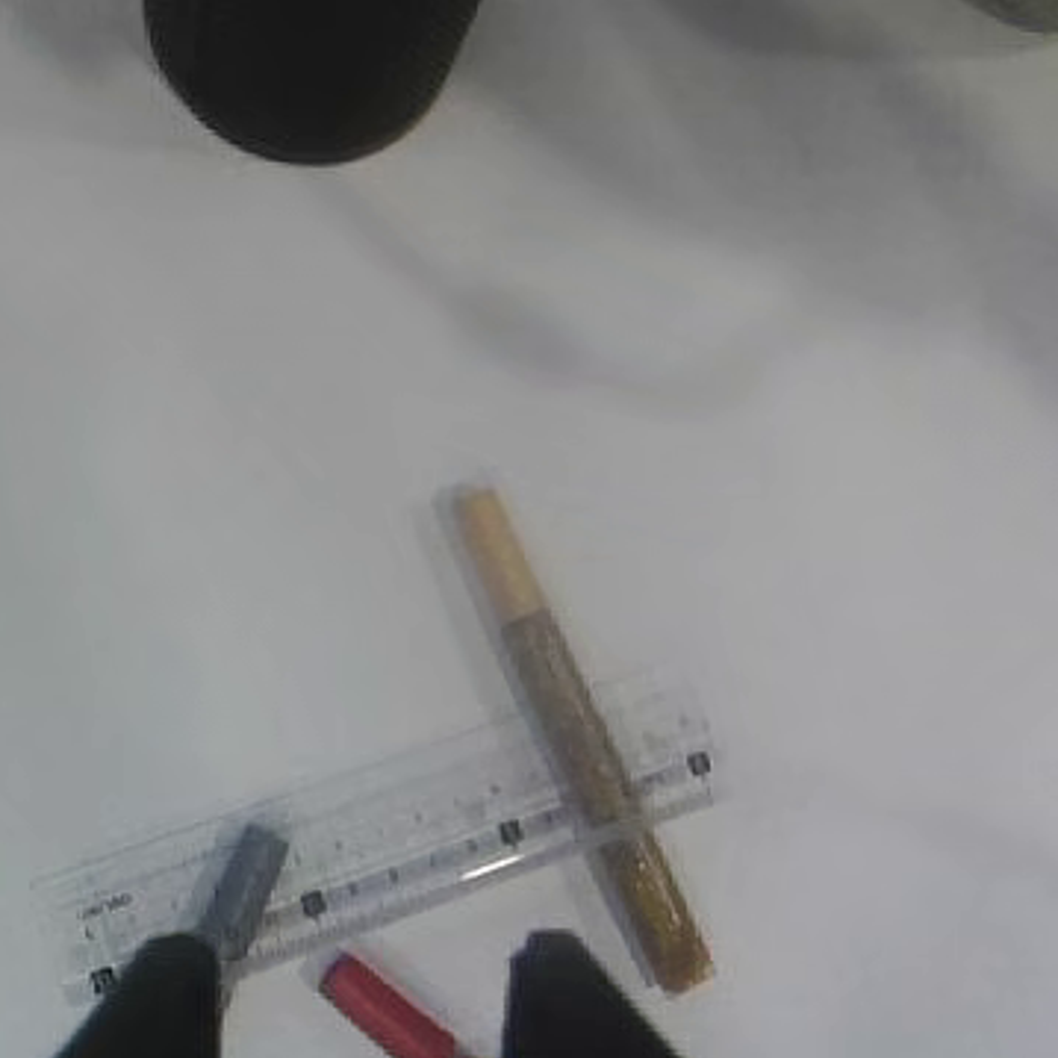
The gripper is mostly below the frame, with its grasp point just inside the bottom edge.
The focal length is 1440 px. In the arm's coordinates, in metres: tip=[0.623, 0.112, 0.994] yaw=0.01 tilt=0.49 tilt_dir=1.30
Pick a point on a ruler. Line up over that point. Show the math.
Ruler: pixel (381, 841)
Going straight down, the gripper lands at: (208, 881)
Offset right in the picture ≈ 0.041 m
Offset up in the picture ≈ 0.010 m
Picture right, in the arm's axes = (cos(yaw), sin(yaw)) = (cos(0.01), sin(0.01)) = (1.000, 0.010)
Picture up, in the arm's axes = (-sin(yaw), cos(yaw)) = (-0.010, 1.000)
Move = offset right * picture right + offset up * picture up = 0.041 * (1.000, 0.010) + 0.010 * (-0.010, 1.000) = (0.041, 0.010) m
Target = tip + move = (0.623, 0.112) + (0.041, 0.010) = (0.664, 0.122) m
Distance to move = sqrt(0.041^2 + 0.010^2) = 0.042 m
Lined up before the move (within 0.02 m)? 0.042 >= 0.02, so no
